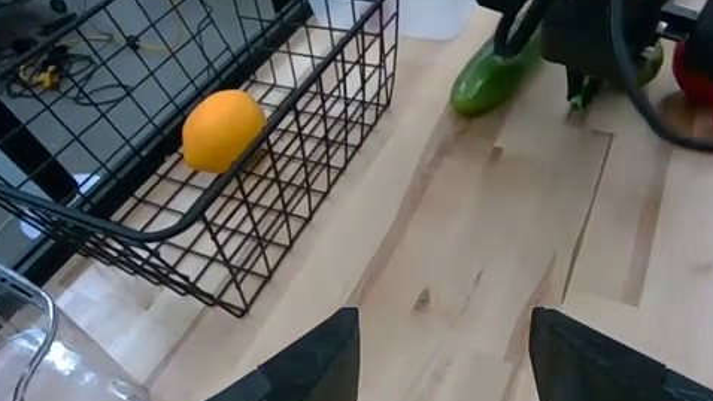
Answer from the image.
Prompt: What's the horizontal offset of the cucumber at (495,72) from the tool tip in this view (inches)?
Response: 2.7 inches to the right

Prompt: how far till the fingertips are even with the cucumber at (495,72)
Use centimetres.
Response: approx. 33.9 centimetres

